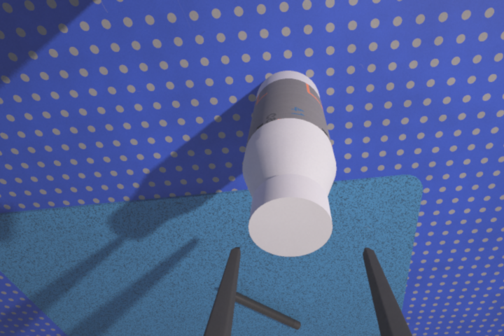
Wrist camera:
Question: Verify: TCP axis passes within 20 mm of the bottle.
Options: Yes | No
Answer: No

Question: From the fingertips, how far forward (along the gripper axis) is the pen?
Options: 42 mm | 83 mm
Answer: 83 mm

Question: For the pen, what's the left/right correction for the gripper?
Options: 27 mm to the right | 27 mm to the left
Answer: 27 mm to the left

Question: How much farther forward along the gripper's pointing direction is the bottle than the fingertips?
Answer: 8 mm

